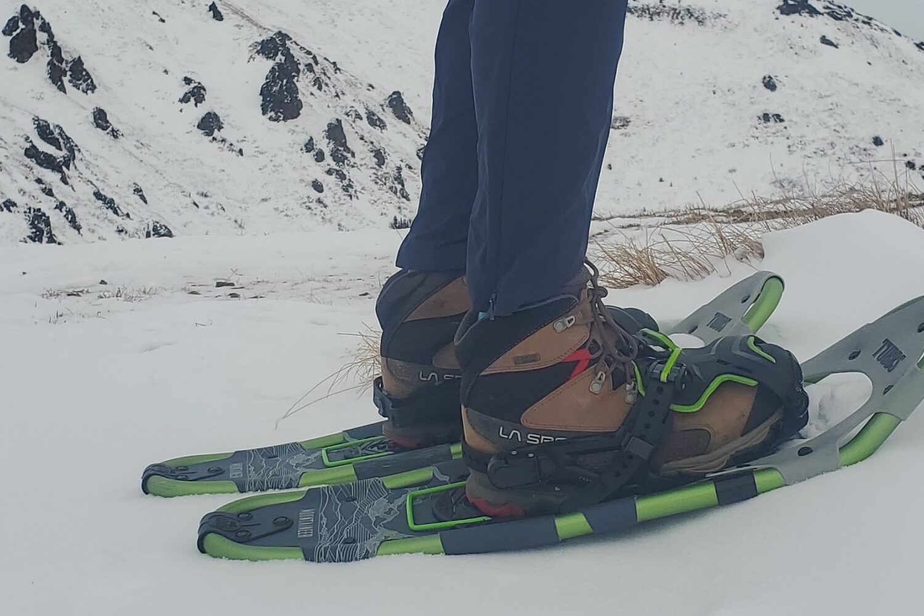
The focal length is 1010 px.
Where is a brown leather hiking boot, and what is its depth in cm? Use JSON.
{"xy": [610, 408], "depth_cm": 83.4}
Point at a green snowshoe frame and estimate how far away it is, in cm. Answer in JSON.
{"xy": [458, 525], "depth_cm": 83.0}
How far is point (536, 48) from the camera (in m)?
0.767
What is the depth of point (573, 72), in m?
0.773
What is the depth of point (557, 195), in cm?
79.3
